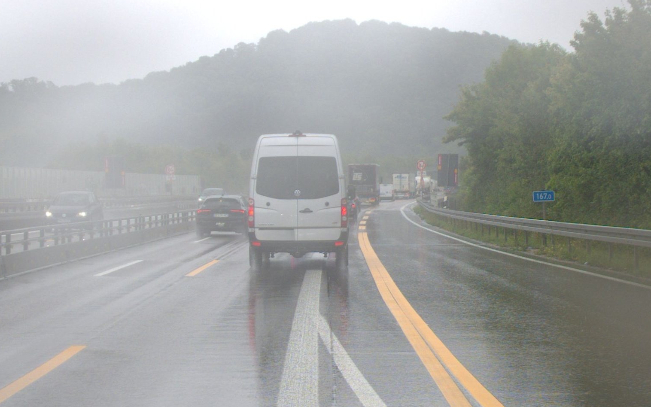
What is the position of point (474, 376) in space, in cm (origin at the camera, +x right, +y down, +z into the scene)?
(122, 140, 1201)

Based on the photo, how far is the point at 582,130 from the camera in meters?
51.4

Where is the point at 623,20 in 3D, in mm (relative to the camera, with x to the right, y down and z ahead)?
(9222, -5626, 45644)

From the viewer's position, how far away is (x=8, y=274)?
2486 cm

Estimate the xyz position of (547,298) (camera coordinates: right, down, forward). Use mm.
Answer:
(5554, 2369, 36928)

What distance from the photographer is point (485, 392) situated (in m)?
11.0

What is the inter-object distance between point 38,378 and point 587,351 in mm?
26498

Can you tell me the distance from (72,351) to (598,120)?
38.1 m

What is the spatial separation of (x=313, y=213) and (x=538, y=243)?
510 inches

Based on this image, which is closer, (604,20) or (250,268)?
(250,268)

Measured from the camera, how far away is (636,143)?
43584 millimetres

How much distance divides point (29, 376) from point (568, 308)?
2664 cm

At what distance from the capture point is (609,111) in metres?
48.6

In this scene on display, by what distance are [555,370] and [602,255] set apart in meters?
7.07

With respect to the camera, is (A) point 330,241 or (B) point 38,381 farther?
(A) point 330,241

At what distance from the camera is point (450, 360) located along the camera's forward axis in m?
13.0

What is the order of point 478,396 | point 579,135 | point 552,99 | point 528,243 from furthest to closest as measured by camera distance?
point 552,99 → point 579,135 → point 528,243 → point 478,396

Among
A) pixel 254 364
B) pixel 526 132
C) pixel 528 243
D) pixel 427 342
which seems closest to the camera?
pixel 427 342

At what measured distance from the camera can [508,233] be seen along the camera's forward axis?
152 ft

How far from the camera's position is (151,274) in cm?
2783

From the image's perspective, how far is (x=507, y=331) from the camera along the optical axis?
3687 centimetres

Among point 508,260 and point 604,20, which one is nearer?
point 508,260

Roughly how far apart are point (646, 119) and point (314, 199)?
1693cm
